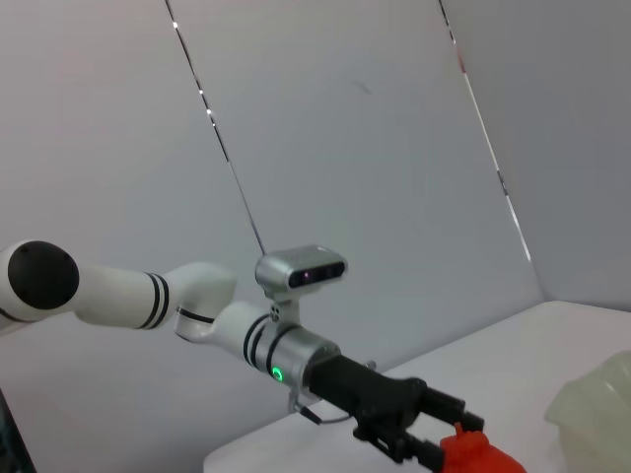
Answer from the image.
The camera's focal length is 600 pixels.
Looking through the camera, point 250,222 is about 88.9 cm away.
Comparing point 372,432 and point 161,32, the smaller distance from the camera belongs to point 372,432.
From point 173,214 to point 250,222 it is 11.3 cm.
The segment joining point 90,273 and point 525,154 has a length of 63.6 cm.
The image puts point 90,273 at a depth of 55.0 cm.
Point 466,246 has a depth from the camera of 95.7 cm.
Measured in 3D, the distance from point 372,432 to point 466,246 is 52.4 cm.
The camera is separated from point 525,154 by 89.0 cm.
